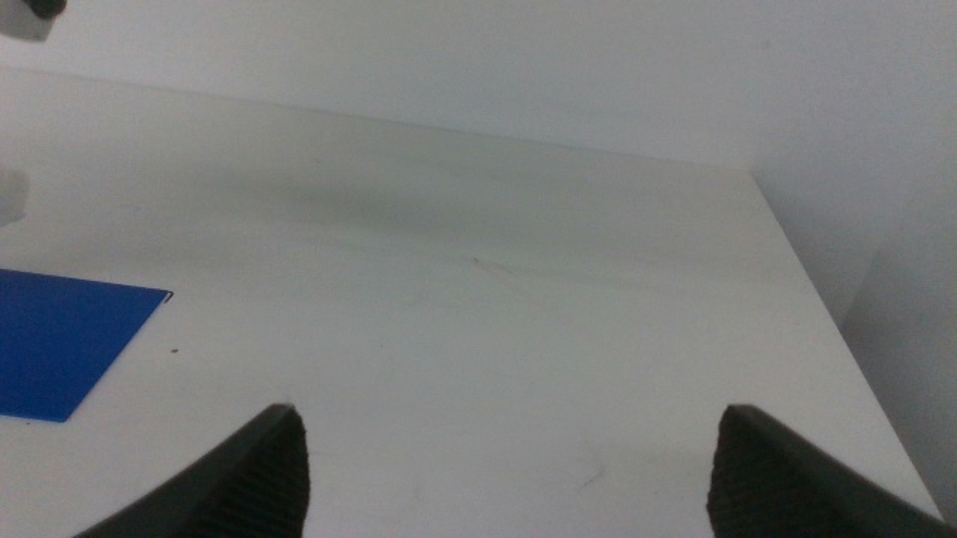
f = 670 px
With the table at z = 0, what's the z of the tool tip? The tips are 14.1 centimeters up.
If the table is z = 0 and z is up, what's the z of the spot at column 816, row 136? Its height is 4.1 centimeters.
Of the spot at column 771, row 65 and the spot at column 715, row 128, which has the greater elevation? It's the spot at column 771, row 65.
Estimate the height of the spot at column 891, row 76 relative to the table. It's 10.1 centimeters up.
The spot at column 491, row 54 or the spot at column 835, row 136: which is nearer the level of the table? It's the spot at column 835, row 136.
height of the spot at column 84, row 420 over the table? It's 0.0 centimeters up.
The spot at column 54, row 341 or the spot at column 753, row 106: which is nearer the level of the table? It's the spot at column 54, row 341.
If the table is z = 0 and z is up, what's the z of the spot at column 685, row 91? Its height is 6.5 centimeters.
